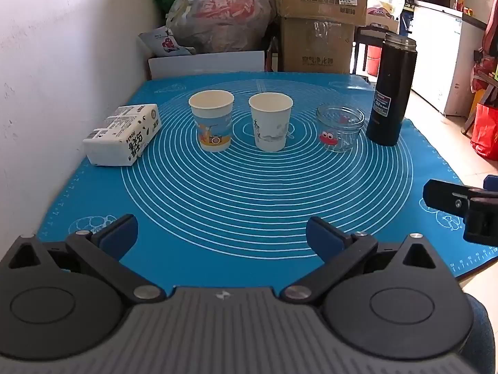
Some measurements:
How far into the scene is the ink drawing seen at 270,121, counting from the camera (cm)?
36.5
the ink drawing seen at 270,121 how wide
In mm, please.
54
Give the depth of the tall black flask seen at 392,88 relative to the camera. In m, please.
0.341
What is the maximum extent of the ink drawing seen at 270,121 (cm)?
9.6
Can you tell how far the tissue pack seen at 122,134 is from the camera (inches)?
14.4
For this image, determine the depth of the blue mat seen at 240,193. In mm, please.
333
